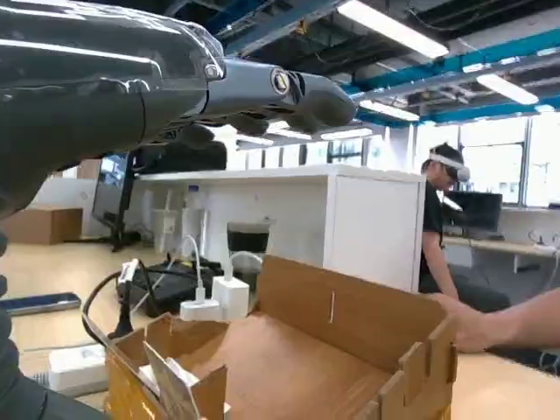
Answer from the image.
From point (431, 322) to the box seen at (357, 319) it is 6.1 cm.
